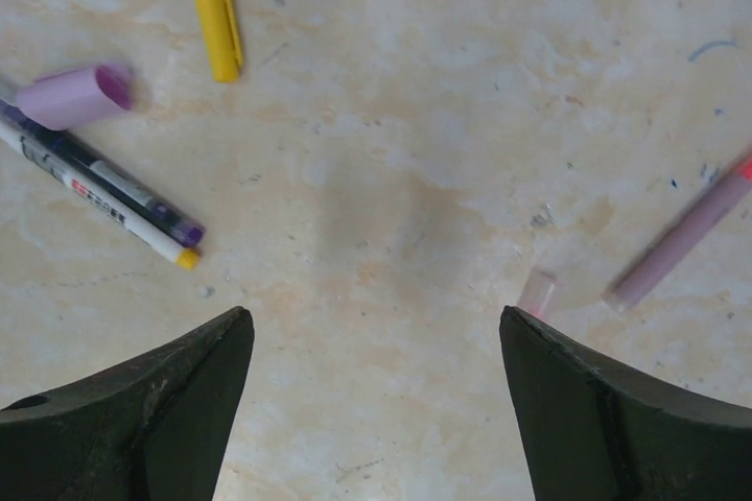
Input: In the camera image, which way does the gripper travel when it goes straight from the purple cap near (x=78, y=96) over to the yellow cap near (x=229, y=63): left or right?
Output: right
Input: When swapping the yellow cap near (x=229, y=63) and the purple cap near (x=78, y=96), which object travels toward the left of the frame: the yellow cap near (x=229, y=63) or the purple cap near (x=78, y=96)?
Output: the yellow cap
